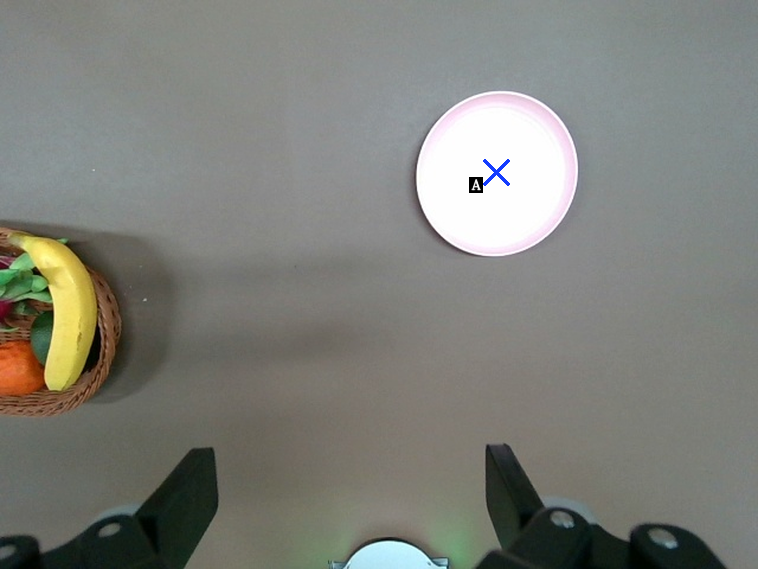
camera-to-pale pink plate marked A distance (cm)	58
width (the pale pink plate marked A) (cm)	20
